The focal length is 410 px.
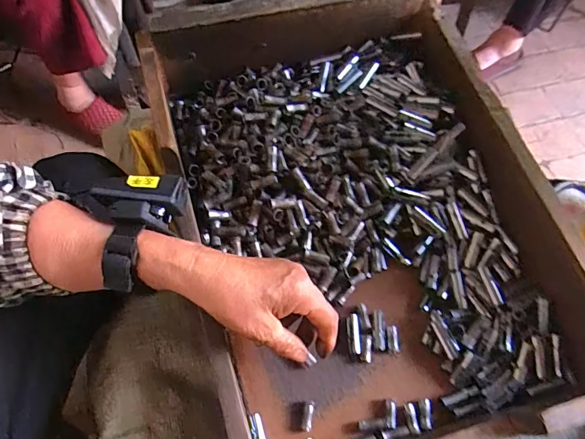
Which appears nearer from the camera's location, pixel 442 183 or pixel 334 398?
pixel 334 398

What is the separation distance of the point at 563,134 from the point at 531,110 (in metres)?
0.10

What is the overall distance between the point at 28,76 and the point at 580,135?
1.43 m

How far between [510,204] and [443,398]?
20.9 cm

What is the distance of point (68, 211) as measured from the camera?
0.32 metres

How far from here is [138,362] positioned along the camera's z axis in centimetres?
37.0

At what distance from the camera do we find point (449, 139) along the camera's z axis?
445 mm

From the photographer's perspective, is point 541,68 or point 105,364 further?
point 541,68

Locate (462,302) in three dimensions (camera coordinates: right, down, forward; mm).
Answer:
(164, 81, 397)

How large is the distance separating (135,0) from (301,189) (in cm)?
63.3

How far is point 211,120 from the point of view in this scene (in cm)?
43.8

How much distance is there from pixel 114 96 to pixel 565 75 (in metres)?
1.24

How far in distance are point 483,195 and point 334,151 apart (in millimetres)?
160

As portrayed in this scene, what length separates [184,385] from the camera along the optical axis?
1.214ft

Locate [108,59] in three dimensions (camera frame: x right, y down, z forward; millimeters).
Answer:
(-391, -333, 879)

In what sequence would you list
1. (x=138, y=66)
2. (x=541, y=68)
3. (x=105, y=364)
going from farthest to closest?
(x=541, y=68)
(x=138, y=66)
(x=105, y=364)

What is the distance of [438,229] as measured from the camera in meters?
0.41

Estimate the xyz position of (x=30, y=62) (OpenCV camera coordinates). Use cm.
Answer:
(-66.2, -39.1, 103.8)

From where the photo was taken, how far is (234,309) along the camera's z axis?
29.6 centimetres

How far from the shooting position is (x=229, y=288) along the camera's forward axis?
0.29 m

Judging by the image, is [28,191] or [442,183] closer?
[28,191]

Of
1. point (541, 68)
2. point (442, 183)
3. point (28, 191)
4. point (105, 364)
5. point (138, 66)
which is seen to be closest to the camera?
point (28, 191)

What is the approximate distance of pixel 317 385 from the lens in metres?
0.38
